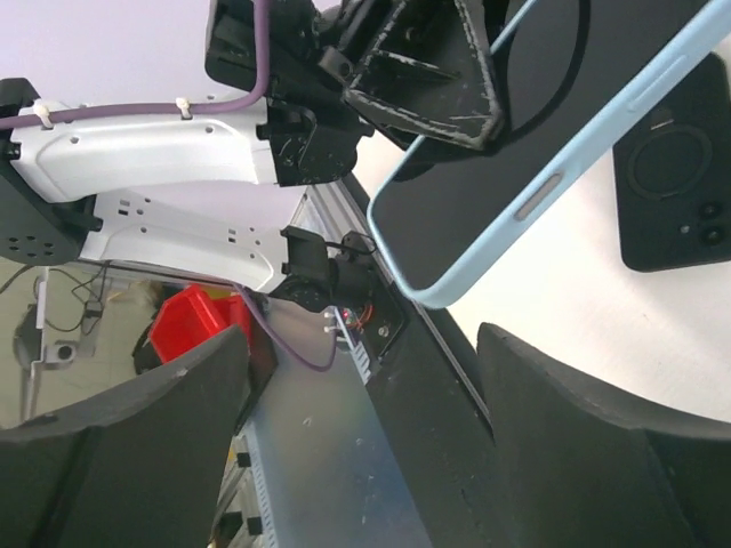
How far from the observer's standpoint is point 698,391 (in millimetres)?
285

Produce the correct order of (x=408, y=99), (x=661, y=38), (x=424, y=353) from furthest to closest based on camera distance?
(x=424, y=353), (x=408, y=99), (x=661, y=38)

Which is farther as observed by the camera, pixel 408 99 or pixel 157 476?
pixel 408 99

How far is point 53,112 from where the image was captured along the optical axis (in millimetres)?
299

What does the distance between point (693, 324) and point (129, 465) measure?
33.7cm

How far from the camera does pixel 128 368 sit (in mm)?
2970

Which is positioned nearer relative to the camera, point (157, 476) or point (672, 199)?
point (157, 476)

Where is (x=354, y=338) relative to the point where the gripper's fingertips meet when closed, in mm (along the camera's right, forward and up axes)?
(-15, 469, -63)

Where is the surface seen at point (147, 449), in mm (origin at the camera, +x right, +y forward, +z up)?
(-40, 82, -31)

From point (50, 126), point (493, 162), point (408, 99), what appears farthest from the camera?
point (50, 126)

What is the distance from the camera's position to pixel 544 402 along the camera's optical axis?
95mm

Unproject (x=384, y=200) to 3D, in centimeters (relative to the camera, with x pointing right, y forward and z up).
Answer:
(0.7, 18.7, 3.3)

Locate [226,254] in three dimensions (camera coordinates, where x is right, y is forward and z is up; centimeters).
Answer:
(-14.2, 45.2, 2.6)

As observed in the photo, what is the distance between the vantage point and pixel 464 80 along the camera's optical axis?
0.536ft

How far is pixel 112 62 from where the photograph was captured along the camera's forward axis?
60.3 cm

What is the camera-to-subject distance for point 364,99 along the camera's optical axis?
19.1 cm

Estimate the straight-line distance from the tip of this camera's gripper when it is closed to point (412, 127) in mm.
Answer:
86

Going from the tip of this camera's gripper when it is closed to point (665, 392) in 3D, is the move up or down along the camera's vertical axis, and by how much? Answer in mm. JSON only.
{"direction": "down", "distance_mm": 59}

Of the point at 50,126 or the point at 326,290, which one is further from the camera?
the point at 326,290

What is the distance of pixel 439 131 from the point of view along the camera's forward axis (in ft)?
0.542

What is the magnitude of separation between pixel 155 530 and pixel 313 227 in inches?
28.40

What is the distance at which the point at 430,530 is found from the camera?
0.445 metres

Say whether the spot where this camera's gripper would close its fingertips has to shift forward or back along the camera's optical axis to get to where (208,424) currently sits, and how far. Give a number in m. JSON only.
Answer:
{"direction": "back", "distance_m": 0.037}

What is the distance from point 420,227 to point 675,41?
0.288ft

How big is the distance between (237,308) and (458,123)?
2.569 feet

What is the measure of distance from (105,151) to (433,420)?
0.383 metres

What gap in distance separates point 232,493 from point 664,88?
0.955 m
